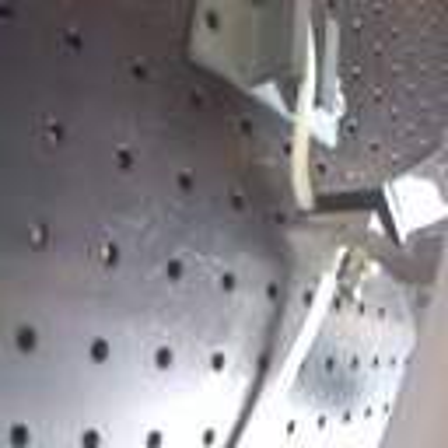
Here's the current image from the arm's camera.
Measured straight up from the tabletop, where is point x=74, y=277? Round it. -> 0.00 m.
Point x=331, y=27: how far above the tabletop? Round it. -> 0.03 m.
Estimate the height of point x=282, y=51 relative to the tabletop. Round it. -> 0.02 m.
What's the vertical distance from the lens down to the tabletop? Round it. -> 0.11 m.
